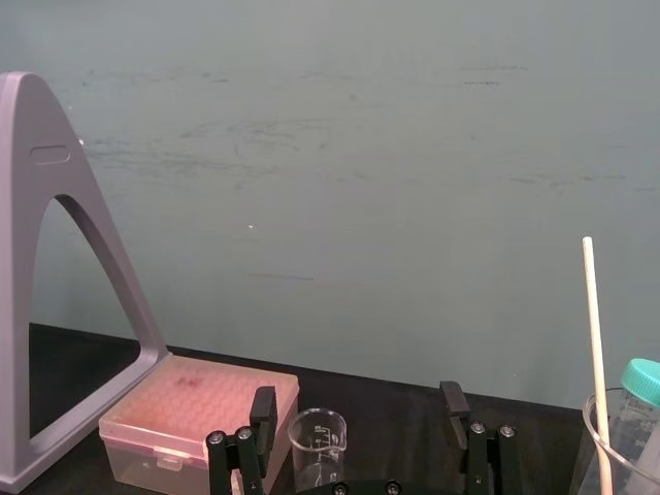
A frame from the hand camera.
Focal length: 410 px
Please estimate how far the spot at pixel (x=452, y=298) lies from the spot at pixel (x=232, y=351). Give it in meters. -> 0.429 m
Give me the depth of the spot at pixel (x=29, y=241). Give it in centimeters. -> 26.8 cm
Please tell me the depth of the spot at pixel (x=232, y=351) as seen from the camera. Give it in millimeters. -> 790 mm
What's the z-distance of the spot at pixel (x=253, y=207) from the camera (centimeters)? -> 67.5 cm
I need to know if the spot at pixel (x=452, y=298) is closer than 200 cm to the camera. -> Yes
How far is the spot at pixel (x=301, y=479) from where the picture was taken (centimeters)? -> 26.7 cm
